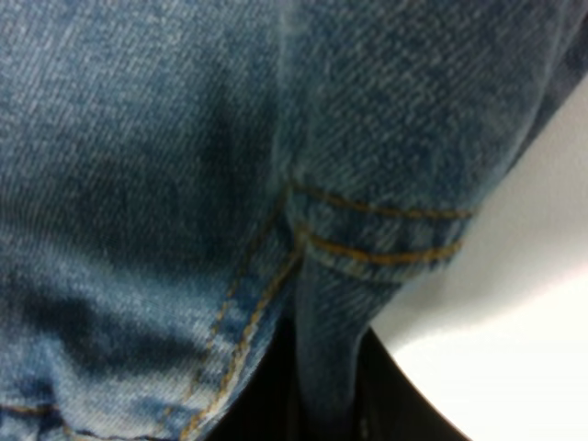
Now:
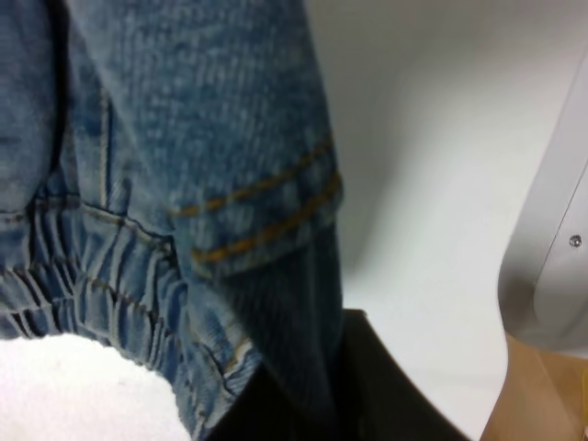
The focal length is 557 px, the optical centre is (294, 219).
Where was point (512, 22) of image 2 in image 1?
out of view
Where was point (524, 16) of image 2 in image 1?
out of view
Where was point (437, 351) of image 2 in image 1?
out of view
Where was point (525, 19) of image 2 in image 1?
out of view
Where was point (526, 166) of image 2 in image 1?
out of view
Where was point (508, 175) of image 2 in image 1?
out of view
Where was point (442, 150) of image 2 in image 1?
out of view
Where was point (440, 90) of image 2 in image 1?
out of view
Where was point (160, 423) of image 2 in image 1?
out of view
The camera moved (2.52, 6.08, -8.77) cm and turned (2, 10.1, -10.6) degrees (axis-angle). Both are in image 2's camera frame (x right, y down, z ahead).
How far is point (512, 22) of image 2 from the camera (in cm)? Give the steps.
Same point in image 1: out of view, so can't triangulate
Estimated depth ~ 20.6 cm
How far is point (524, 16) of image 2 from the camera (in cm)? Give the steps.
Same point in image 1: out of view, so can't triangulate
Estimated depth ~ 20.5 cm
